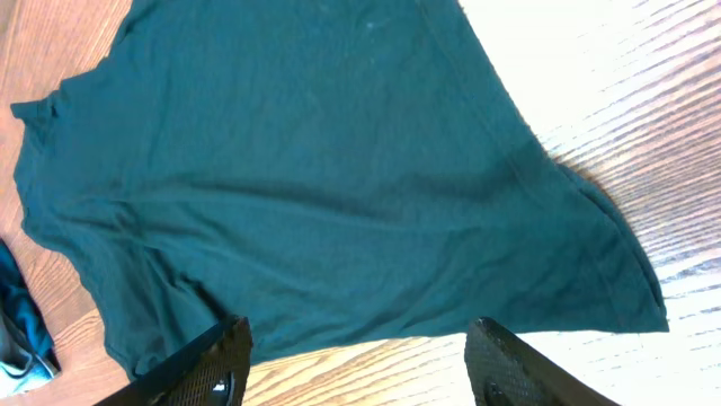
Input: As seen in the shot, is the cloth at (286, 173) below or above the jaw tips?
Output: above
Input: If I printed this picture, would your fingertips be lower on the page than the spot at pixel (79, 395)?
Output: no
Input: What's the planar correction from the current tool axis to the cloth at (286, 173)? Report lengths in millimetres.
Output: left 61; down 35
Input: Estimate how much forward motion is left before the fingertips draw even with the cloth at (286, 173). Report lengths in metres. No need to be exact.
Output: 0.22
